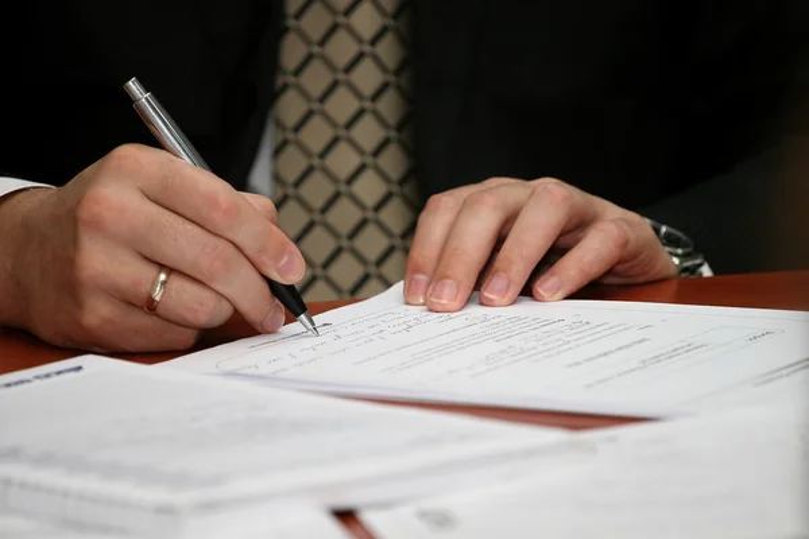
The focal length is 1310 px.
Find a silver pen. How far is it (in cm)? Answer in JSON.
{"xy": [194, 158], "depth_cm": 51.2}
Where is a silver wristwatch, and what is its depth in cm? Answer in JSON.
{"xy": [680, 249], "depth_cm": 70.2}
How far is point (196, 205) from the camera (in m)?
0.473
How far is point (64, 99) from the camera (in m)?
0.873
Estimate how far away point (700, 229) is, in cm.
81.1
